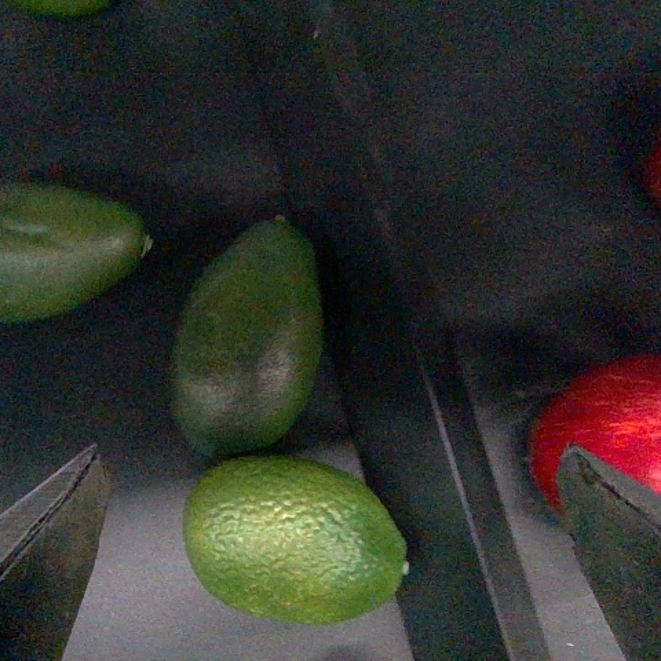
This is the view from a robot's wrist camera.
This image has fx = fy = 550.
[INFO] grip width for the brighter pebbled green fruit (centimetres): 5
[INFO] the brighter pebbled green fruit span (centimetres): 8
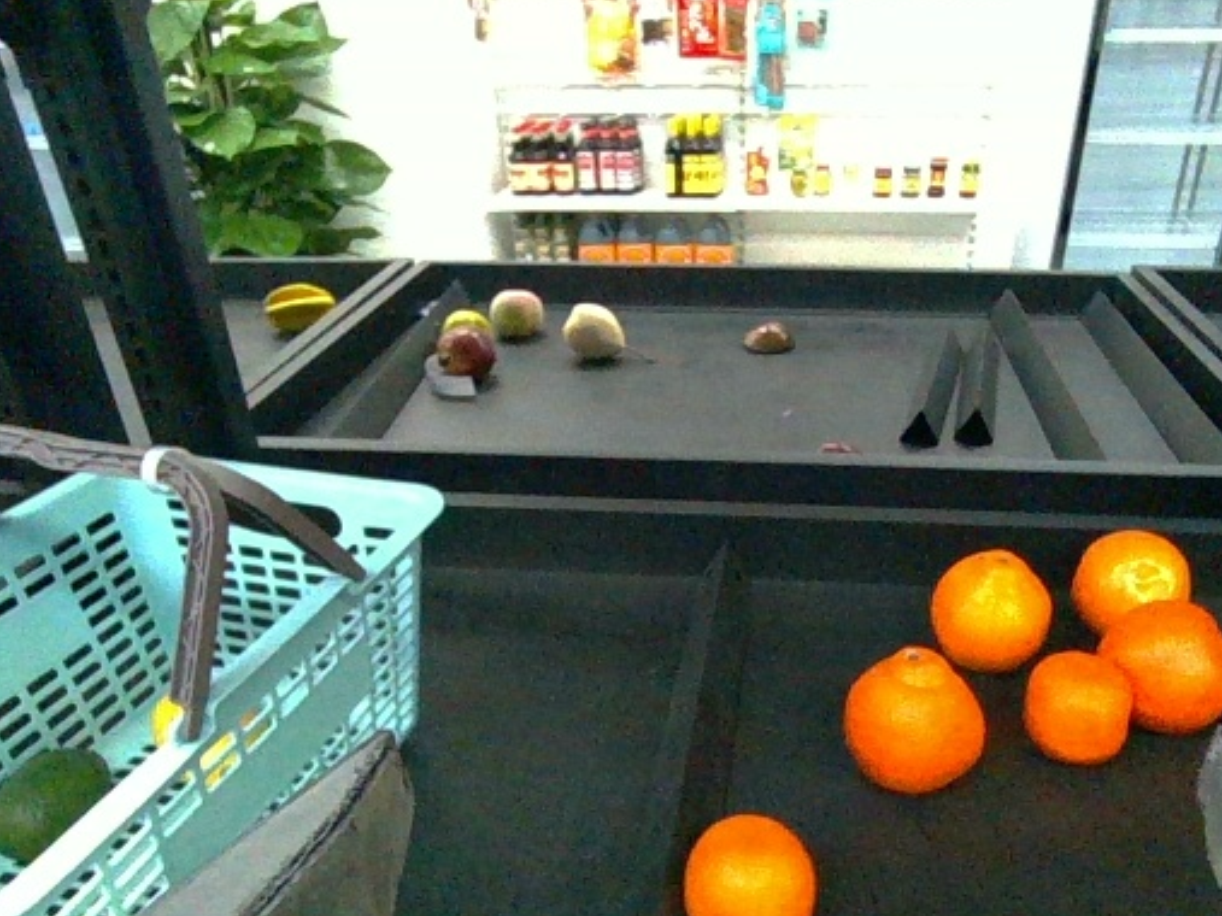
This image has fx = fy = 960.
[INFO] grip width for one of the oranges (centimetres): 7
